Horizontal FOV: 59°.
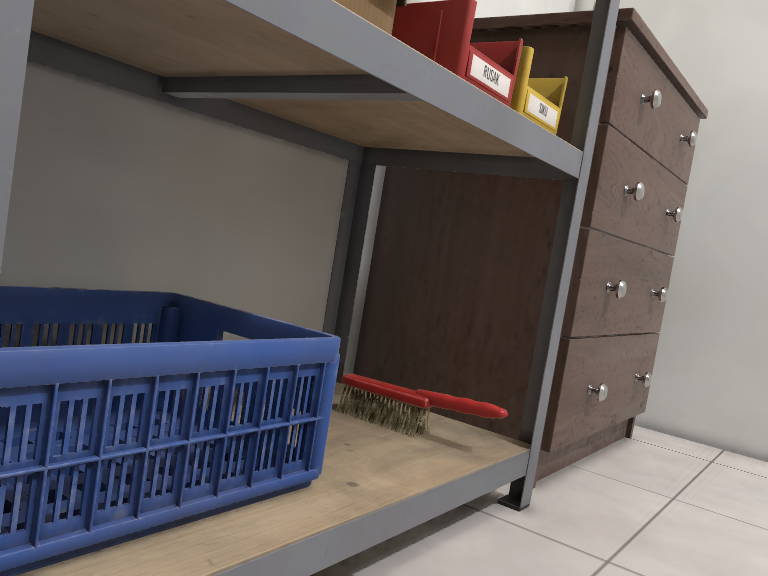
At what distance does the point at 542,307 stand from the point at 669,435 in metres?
0.934

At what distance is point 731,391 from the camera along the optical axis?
5.652 ft

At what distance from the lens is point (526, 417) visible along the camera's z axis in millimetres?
1101

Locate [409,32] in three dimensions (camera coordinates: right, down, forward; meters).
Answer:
(0.031, -0.313, 0.835)

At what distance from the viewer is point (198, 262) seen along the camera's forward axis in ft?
3.410

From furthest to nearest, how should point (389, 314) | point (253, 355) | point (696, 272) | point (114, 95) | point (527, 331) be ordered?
point (696, 272), point (389, 314), point (527, 331), point (114, 95), point (253, 355)

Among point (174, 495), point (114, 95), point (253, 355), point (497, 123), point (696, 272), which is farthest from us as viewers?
point (696, 272)

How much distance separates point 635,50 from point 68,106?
907 mm

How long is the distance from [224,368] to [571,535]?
0.643m

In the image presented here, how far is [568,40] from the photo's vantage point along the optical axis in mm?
1173

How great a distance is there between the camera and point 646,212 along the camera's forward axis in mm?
1397

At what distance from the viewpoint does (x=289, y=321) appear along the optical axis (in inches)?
48.34

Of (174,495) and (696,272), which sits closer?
(174,495)

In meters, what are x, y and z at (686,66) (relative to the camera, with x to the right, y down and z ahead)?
(0.806, -0.590, 1.814)

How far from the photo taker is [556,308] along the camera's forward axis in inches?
41.07

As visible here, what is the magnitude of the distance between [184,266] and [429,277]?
0.486 metres

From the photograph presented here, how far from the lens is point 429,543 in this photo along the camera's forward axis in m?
0.896

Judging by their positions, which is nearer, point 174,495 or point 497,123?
point 174,495

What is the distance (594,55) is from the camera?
1060 mm

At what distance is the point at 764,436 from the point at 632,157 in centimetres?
87.7

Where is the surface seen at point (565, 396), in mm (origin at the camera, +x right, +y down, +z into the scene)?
(315, 188, 1182)

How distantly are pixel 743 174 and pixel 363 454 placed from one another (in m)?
1.348

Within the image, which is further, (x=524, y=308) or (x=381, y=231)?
(x=381, y=231)
